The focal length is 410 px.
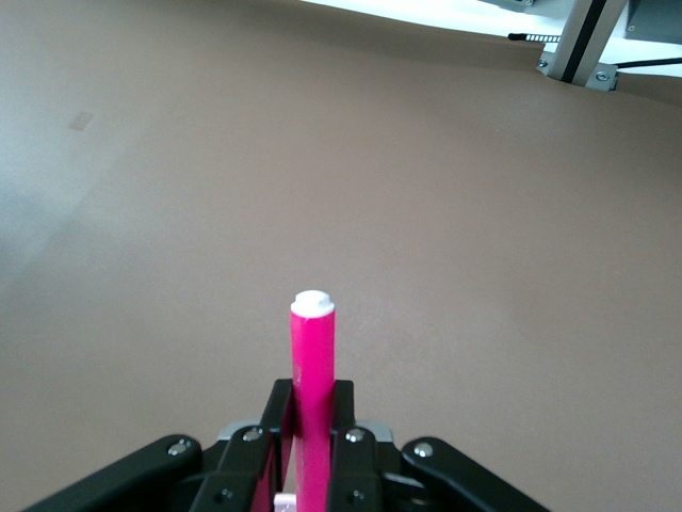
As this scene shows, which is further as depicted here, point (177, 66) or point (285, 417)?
point (177, 66)

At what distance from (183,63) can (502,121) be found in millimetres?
412

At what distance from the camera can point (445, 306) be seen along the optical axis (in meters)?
0.347

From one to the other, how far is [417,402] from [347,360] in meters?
0.064

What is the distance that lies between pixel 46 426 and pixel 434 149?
1.439 ft

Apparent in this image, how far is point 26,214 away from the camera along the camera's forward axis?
46.9 cm

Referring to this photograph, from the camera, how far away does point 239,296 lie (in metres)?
0.382

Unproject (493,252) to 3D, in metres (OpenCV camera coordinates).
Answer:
(0.132, -0.005, 0.361)

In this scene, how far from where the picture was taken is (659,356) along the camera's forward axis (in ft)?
1.000

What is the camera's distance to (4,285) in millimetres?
430

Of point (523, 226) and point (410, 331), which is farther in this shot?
point (523, 226)

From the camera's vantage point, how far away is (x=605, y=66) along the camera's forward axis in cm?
42.1

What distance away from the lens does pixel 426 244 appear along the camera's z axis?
0.374m

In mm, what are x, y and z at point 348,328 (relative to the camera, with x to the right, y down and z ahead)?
(4, 60, 352)

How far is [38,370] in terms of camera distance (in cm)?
38.0

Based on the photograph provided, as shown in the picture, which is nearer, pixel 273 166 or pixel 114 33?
pixel 273 166

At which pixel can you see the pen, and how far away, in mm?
[312,405], 140 mm

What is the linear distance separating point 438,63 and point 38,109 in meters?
0.525
